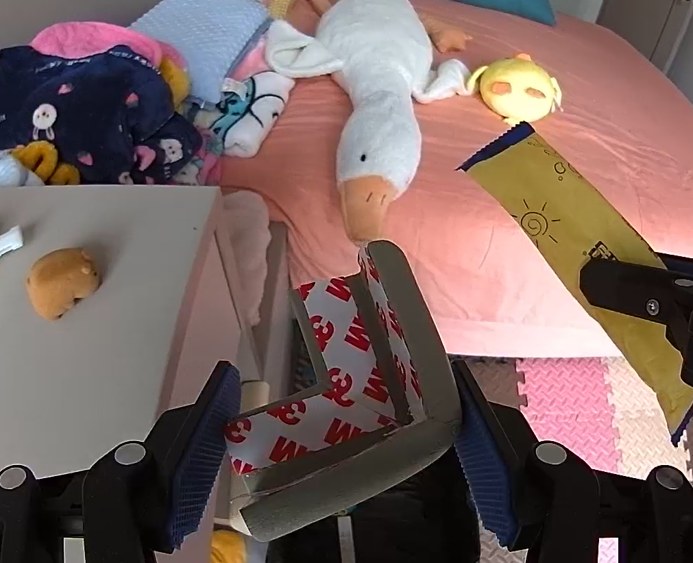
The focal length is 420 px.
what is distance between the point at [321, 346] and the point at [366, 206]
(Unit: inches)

20.9 inches.

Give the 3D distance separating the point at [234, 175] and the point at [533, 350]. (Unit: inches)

31.2 inches.

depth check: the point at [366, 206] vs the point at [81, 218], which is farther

The point at [366, 206].

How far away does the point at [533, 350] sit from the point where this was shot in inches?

38.1 inches.

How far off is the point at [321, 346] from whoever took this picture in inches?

4.4 inches.

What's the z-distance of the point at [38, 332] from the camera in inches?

8.0 inches.

